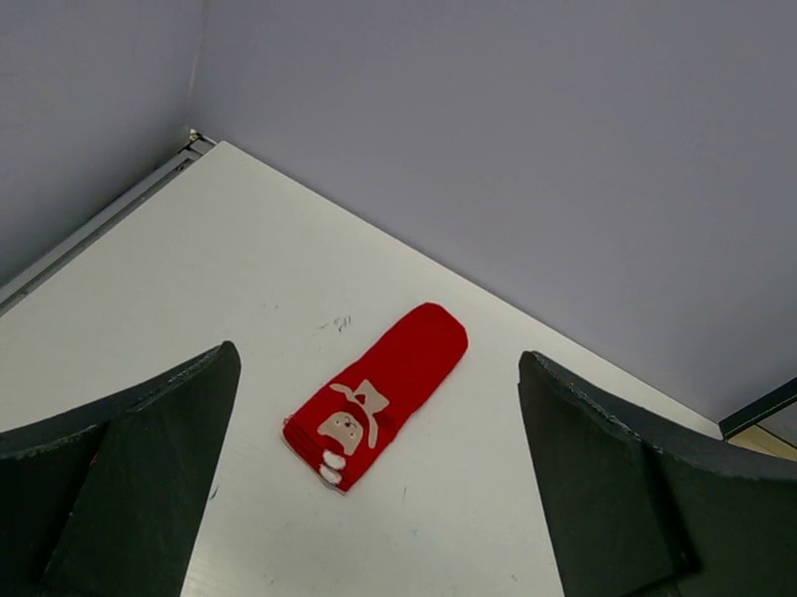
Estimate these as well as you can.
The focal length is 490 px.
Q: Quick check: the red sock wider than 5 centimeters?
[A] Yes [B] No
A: A
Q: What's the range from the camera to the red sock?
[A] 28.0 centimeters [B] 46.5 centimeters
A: B
